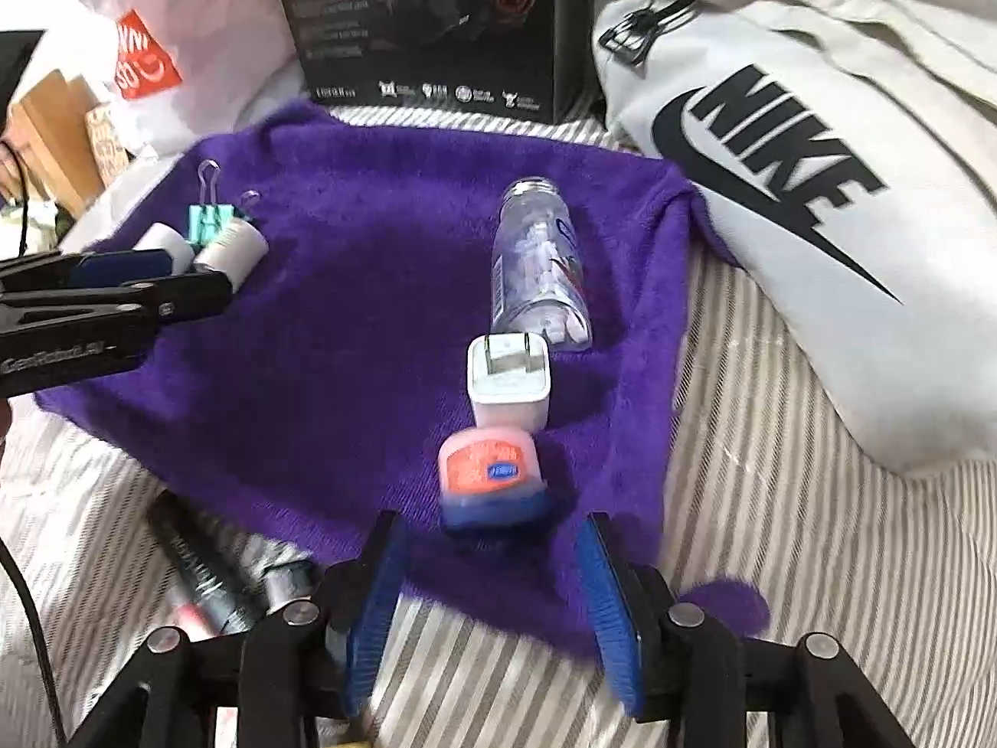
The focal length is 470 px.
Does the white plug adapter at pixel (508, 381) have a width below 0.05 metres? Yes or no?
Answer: Yes
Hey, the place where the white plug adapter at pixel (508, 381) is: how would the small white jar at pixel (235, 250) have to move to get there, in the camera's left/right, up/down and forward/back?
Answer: Right by 0.136 metres, then down by 0.071 metres, then back by 0.051 metres
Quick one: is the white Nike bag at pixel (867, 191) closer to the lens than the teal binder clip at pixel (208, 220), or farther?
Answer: Closer
